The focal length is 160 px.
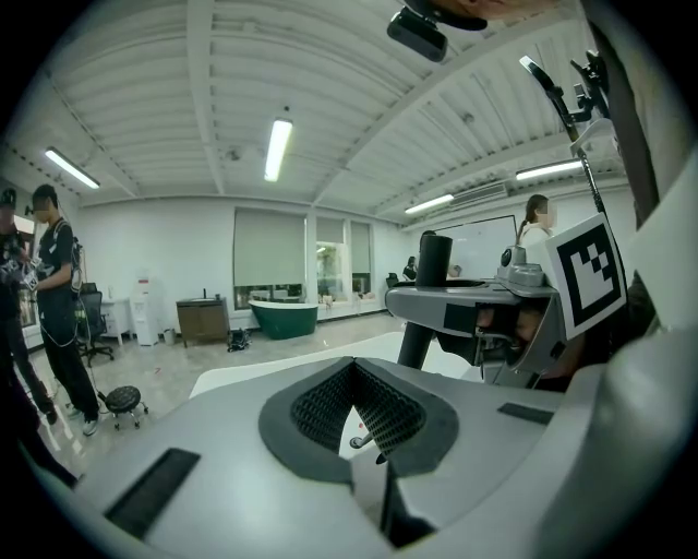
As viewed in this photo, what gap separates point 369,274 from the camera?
14.848 feet

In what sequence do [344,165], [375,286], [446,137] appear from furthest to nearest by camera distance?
[375,286]
[344,165]
[446,137]

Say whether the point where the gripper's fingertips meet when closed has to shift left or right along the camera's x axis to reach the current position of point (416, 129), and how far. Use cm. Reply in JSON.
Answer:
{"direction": "right", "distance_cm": 81.6}

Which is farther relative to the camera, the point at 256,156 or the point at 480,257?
the point at 480,257

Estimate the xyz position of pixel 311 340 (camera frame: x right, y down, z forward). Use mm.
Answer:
(-648, 1074, 2699)

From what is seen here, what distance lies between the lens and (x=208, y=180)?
215.7cm

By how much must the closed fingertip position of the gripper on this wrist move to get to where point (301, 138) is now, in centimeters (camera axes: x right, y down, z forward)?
(-61.9, -184.7, 159.8)

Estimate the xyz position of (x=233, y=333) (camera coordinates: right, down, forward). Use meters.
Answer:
(-1.987, 0.967, 2.438)

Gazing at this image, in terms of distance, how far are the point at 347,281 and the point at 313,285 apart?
873 millimetres

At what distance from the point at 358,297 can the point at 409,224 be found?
2.75 meters

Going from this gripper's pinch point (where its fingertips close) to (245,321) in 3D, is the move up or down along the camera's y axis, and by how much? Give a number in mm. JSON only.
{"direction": "down", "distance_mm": 804}

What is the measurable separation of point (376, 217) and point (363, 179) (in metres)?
1.67

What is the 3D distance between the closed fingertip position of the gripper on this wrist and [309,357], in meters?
1.00

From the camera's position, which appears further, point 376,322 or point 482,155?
point 376,322

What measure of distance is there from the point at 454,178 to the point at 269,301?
13.867 ft

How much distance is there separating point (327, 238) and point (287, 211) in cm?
110.5

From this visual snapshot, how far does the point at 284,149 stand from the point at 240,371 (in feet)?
6.98

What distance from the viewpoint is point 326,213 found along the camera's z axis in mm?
3750

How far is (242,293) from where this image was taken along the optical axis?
9.602ft

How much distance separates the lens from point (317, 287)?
3.73m

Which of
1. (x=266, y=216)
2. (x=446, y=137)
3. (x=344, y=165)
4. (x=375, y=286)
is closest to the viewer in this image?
(x=446, y=137)

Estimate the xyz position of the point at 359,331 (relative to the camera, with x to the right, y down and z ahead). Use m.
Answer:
(0.203, 1.075, 3.203)

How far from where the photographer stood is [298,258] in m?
3.54

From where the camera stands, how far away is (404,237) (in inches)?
201.70

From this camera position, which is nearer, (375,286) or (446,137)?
(446,137)

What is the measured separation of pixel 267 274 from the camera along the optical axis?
3.20 metres

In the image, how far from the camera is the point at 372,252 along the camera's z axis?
4.46 meters
